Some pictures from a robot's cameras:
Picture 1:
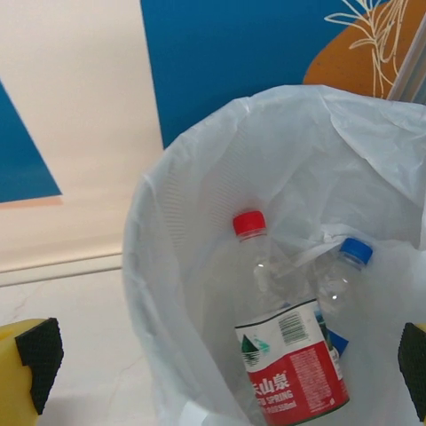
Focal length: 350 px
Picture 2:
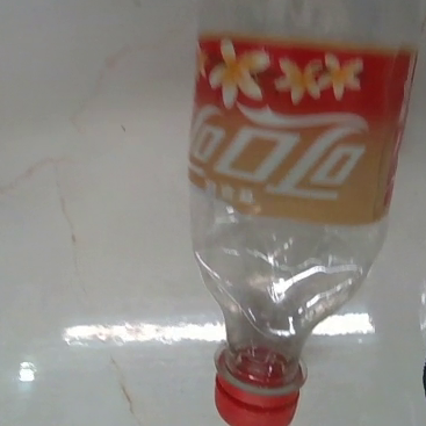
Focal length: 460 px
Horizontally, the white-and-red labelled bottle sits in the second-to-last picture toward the right.
